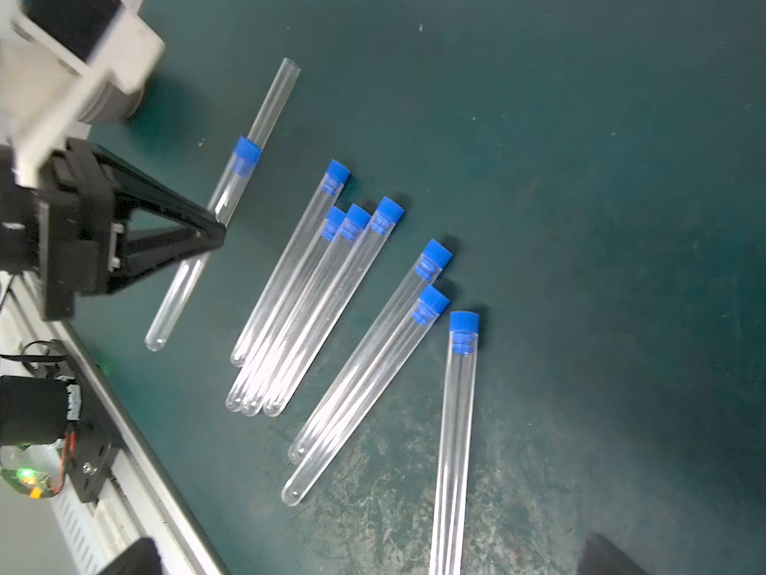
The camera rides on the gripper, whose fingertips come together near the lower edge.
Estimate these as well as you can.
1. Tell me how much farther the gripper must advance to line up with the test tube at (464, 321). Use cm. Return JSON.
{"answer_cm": 14}
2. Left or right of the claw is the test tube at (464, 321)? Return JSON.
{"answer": "right"}
